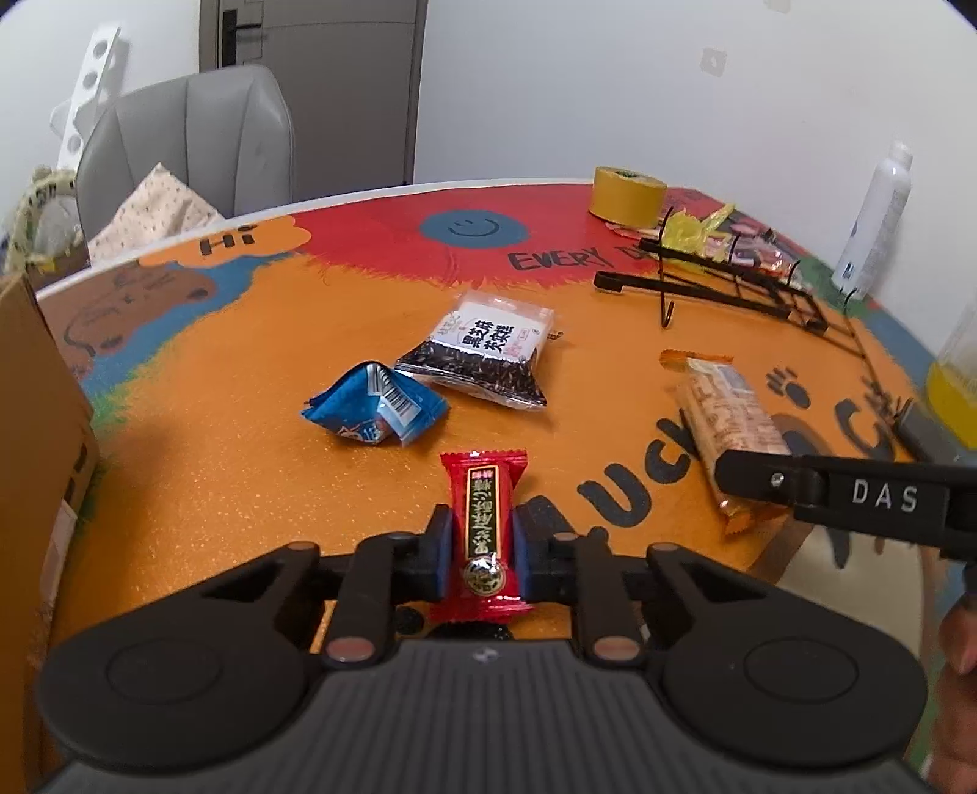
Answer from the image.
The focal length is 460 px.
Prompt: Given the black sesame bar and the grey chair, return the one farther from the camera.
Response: The grey chair.

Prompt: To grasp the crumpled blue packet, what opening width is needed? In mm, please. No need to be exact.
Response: Around 44 mm.

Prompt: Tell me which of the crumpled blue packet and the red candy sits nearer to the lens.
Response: The red candy.

